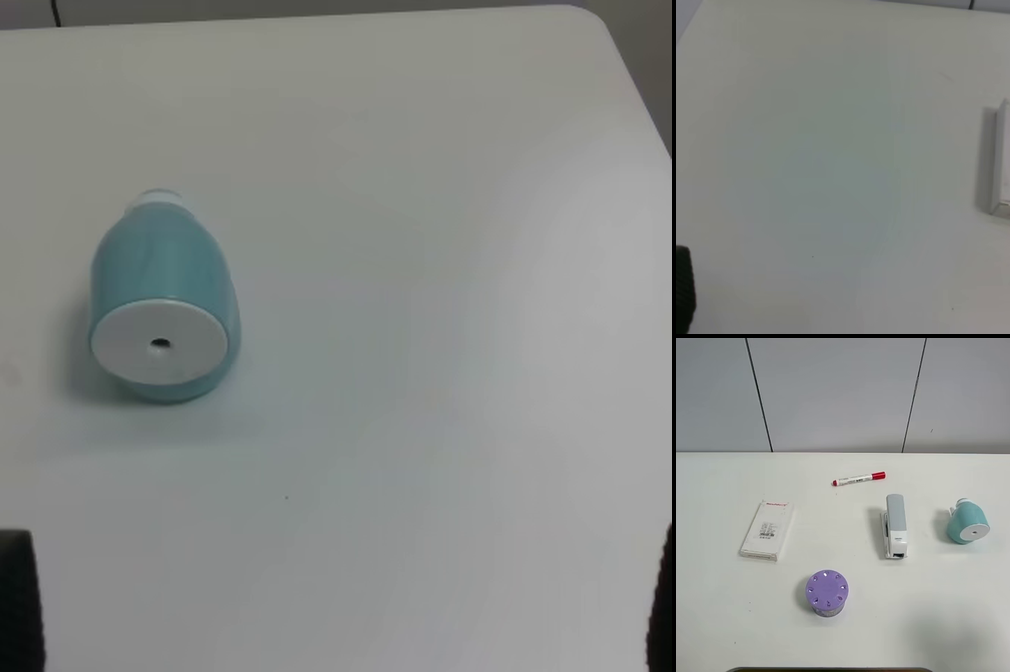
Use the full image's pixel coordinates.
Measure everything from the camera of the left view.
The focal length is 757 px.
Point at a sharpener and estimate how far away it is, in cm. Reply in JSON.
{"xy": [161, 303], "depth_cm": 37.2}
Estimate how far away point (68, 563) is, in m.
0.364
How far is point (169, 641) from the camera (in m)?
0.342
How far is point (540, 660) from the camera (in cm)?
34.3
